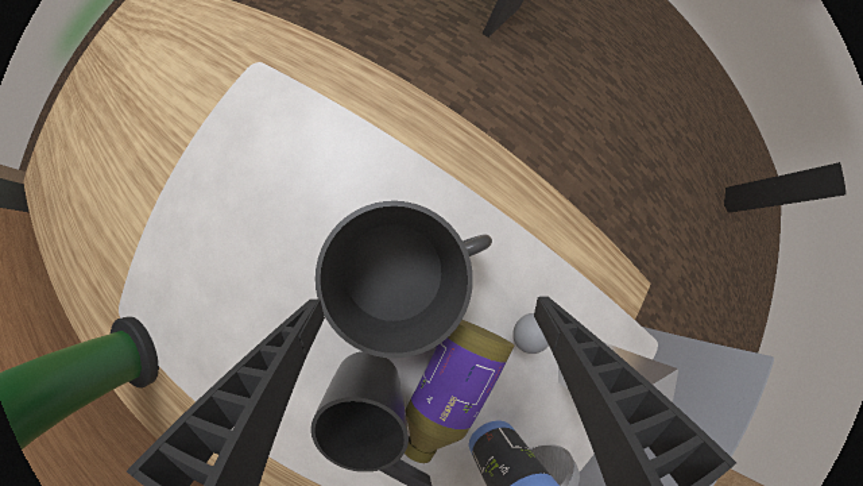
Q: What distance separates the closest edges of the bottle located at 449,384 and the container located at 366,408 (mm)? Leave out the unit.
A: 7
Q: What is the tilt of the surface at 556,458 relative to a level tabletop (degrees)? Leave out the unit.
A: 90
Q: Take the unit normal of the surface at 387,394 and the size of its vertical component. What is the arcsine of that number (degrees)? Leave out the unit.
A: 1
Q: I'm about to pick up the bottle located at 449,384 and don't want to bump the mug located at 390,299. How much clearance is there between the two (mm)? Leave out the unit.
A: 13
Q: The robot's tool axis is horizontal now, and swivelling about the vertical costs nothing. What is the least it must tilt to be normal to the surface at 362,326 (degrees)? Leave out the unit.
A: 1
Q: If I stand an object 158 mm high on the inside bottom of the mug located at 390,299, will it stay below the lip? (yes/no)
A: No
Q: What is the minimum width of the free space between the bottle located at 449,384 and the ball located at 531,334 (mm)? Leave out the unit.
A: 9
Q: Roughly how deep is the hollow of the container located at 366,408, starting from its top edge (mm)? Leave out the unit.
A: 91
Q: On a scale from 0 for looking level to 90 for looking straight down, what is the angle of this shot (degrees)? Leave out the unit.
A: 81
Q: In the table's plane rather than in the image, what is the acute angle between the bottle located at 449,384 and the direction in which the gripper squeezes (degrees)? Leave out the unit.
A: 64
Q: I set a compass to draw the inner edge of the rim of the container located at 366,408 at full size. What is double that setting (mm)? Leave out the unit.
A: 59
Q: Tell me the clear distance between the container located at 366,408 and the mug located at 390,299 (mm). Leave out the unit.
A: 27
